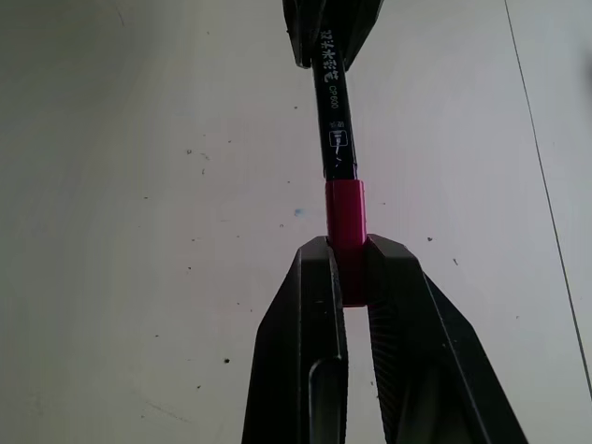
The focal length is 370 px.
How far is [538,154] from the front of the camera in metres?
0.28

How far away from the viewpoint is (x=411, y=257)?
0.08m

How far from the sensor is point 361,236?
96 millimetres

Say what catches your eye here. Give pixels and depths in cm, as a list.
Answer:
- small red-pink cap (347,218): 9.6 cm
- marker (335,121): 10.2 cm

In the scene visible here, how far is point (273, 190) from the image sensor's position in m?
0.19

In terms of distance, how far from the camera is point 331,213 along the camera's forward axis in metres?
0.10

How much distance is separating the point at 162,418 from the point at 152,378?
0.052ft

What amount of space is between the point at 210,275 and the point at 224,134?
0.07 meters

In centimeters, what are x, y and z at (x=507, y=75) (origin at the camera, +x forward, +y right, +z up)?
(29.0, 16.7, 11.6)

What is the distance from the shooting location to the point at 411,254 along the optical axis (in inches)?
3.21

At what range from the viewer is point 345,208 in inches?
3.77

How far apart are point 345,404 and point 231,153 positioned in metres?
0.14

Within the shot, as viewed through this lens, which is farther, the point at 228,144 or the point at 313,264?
the point at 228,144

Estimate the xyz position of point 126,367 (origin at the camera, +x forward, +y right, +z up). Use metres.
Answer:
(0.142, -0.066, -0.057)

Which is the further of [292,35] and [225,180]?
[225,180]

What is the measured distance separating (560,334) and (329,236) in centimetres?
22.2

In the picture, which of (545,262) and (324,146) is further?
(545,262)

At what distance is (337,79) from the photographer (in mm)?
104
